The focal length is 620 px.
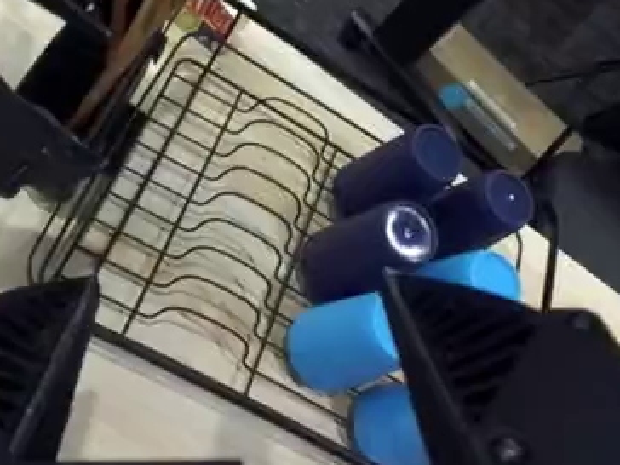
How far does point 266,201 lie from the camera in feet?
1.91

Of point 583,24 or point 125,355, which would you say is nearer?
point 125,355

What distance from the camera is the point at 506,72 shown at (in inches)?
80.42

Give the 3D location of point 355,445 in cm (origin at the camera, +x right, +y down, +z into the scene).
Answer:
(3.7, 18.0, 53.7)

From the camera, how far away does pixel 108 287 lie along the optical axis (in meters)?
0.48

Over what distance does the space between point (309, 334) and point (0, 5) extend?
1.273 feet

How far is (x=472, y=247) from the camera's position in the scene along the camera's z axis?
57.5 centimetres

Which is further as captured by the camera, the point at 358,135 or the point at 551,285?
the point at 358,135

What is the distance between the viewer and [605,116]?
1.43m

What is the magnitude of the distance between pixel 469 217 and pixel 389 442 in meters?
0.20

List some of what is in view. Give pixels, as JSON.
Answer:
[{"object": "black wire rack", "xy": [189, 223]}]

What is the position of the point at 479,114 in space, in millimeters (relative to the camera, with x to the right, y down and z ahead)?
(507, -358, 1971)

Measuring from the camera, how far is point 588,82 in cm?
242.6

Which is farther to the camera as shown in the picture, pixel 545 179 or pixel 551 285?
pixel 545 179

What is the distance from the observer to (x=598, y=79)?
96.96 inches

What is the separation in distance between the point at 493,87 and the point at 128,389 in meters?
1.77

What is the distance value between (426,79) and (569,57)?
2.561ft

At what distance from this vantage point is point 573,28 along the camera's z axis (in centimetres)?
249.4
